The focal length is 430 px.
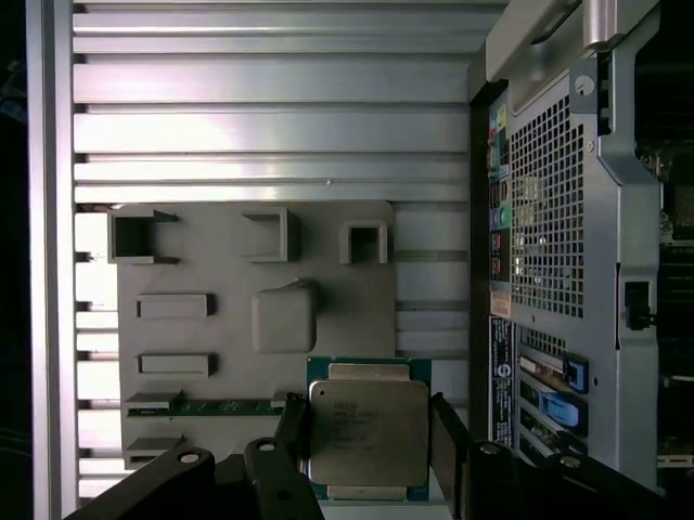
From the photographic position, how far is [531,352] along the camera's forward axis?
29.3 cm

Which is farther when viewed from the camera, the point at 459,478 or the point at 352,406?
the point at 352,406

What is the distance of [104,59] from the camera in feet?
1.111

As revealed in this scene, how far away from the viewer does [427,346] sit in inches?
13.52

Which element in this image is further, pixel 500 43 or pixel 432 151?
pixel 432 151

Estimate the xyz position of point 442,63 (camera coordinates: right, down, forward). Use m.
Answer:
(0.078, -0.162, 0.338)

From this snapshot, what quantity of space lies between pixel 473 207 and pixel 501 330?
0.315ft

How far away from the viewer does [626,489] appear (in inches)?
3.60

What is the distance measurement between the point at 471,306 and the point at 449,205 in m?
0.081

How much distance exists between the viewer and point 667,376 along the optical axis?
0.263 m

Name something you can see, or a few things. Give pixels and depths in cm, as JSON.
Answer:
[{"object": "green module", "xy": [211, 406], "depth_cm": 32.5}, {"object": "raised grey pedestal", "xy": [285, 316], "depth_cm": 19.7}, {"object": "grey fixture plate", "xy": [194, 271], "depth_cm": 33.5}, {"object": "cpu", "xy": [367, 432], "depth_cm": 15.0}]

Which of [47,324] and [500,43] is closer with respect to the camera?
[500,43]

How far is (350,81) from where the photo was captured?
0.339 meters

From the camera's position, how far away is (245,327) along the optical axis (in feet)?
1.103

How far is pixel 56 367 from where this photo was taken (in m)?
0.345

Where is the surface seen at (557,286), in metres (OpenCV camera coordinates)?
(0.113, 0.010, 0.227)

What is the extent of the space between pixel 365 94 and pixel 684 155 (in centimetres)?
24.7

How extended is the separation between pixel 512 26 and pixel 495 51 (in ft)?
0.088
